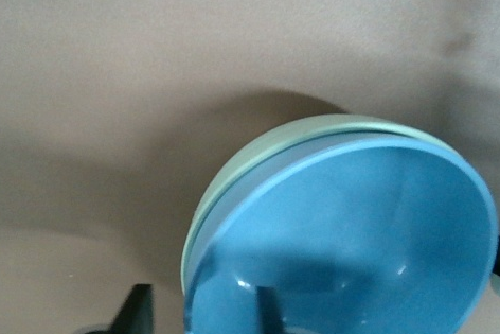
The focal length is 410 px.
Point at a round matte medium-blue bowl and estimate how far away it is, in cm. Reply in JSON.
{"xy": [368, 227], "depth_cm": 19.6}
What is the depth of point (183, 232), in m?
0.223
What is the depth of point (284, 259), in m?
0.202
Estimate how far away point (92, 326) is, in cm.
24.6
